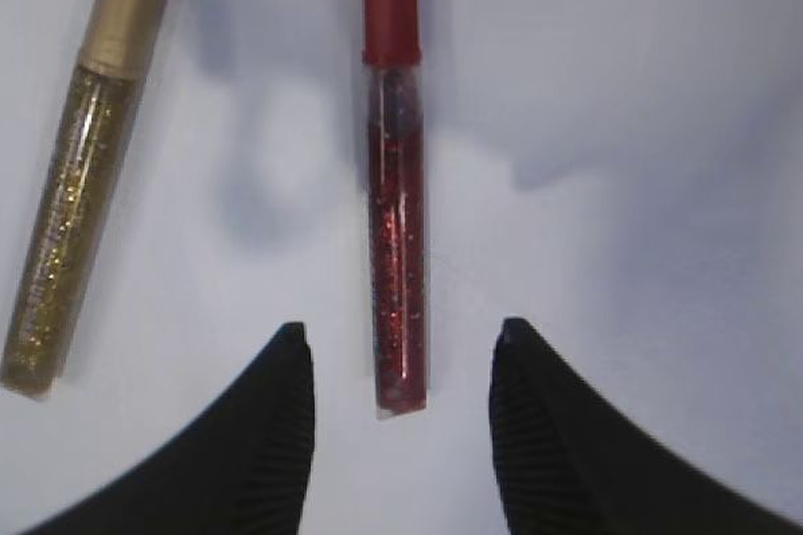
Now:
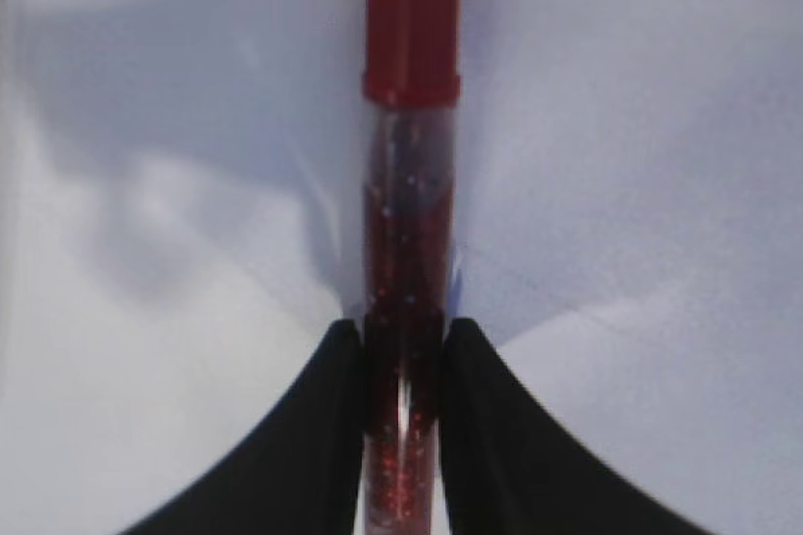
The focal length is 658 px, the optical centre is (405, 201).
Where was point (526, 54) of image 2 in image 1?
[467, 119]
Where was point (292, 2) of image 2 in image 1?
[330, 85]
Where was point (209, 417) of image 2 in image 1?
hidden
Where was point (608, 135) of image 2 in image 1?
[518, 170]
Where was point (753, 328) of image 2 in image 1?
[623, 308]
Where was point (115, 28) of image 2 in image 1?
[221, 98]
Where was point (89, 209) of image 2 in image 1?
[184, 215]
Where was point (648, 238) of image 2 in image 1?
[548, 241]
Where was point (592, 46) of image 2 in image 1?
[505, 115]
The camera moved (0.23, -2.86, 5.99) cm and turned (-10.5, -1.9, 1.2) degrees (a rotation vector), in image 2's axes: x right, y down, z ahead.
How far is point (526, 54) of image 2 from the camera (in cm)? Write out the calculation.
Match in image 1: (467, 119)
Lens distortion: small
Without the rotation = (467, 119) rotated by (10.5, 1.9, -1.2) degrees = (489, -10)
Shift in y = -10 − 54 = -64 px
Pixels from centre = -10 − 201 = -211 px
Depth = (focal length × move down − pixels from centre × move ahead) / shift = (658 × (-2.86) − (-211) × 5.99) / (-64) = (-1881.88 − (-1263.89)) / (-64) = -617.99 / (-64) = 9.7 cm
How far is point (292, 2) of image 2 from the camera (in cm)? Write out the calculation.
Match in image 1: (330, 85)
Lens distortion: small
Without the rotation = (330, 85) rotated by (10.5, 1.9, -1.2) degrees = (345, -43)
Shift in x = 345 − 292 = 53 px
Pixels from centre = 345 − 405 = -60 px
Depth = (focal length × move right − pixels from centre × move ahead) / shift = (658 × 0.23 − (-60) × 5.99) / 53 = (151.34 − (-359.4)) / 53 = 510.74 / 53 = 9.6 cm
